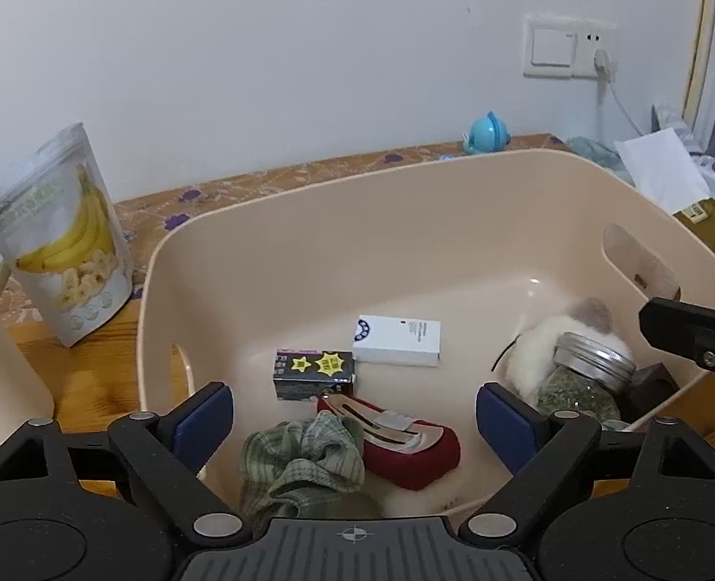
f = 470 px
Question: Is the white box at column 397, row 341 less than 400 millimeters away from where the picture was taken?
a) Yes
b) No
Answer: a

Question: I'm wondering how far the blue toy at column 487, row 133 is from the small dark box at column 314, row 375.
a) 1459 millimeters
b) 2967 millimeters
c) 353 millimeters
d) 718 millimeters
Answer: c

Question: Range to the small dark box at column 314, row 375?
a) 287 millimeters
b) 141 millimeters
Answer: a

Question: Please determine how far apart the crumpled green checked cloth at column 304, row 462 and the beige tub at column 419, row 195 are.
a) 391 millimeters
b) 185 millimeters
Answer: b

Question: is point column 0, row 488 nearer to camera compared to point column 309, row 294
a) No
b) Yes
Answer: b

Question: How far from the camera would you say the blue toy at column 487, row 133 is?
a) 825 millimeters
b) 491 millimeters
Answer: b

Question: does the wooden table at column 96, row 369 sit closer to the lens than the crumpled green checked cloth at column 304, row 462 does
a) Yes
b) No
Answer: b

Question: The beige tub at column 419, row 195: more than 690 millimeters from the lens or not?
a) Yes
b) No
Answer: b

